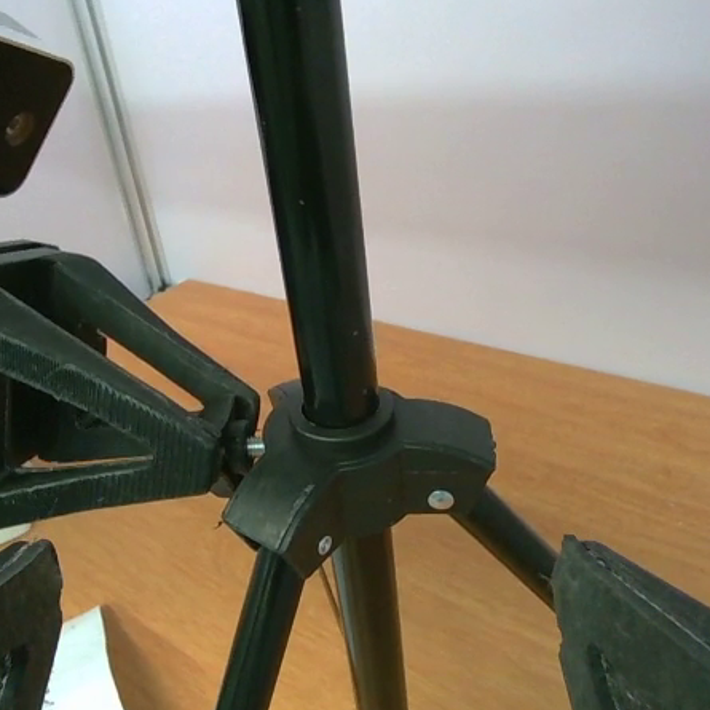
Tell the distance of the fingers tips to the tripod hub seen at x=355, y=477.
About 0.049 meters.

